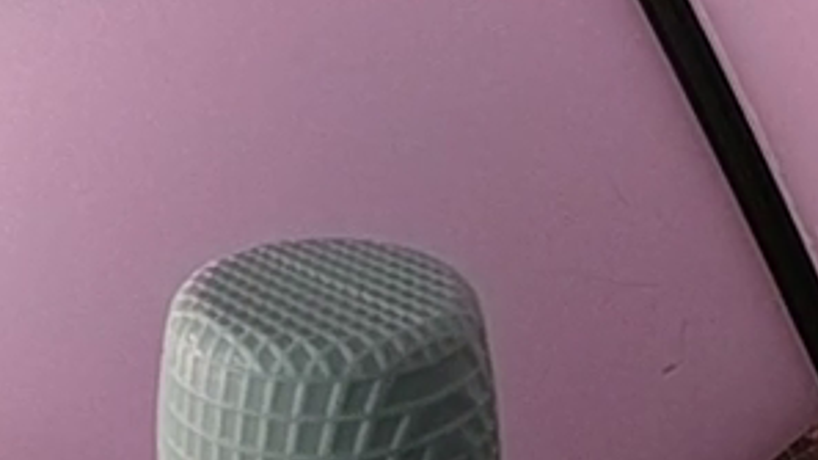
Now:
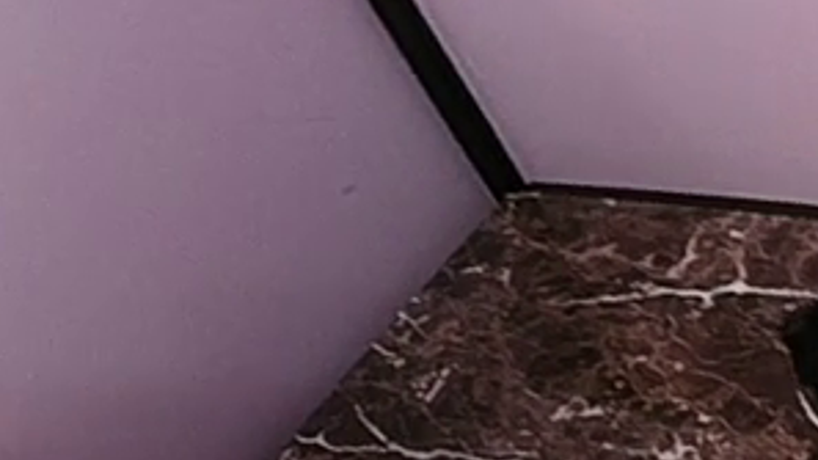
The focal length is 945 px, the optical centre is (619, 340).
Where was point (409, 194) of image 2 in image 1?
[734, 382]
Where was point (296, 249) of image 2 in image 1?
[598, 426]
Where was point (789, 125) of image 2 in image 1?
out of view
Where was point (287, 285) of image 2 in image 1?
out of view
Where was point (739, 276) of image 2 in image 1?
out of view
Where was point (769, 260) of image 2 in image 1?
out of view
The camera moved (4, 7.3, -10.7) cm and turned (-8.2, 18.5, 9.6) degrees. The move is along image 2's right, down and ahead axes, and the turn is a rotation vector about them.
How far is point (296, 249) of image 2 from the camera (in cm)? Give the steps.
Same point in image 1: (598, 426)
Lens distortion: too large to triangulate
Depth by eye ≈ 89.2 cm
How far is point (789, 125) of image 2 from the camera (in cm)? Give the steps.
Same point in image 1: out of view, so can't triangulate
Depth by eye ≈ 73.4 cm
